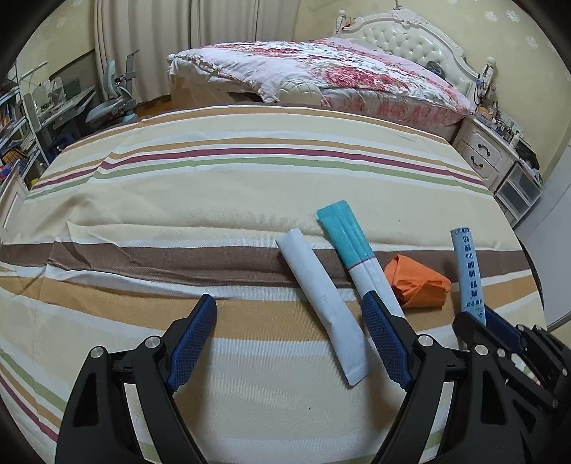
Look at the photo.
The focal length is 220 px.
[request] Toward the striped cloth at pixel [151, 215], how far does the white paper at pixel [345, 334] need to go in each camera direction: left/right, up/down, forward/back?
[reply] 0.141 m left / 0.071 m up / 0.043 m forward
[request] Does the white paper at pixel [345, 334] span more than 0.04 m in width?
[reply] No
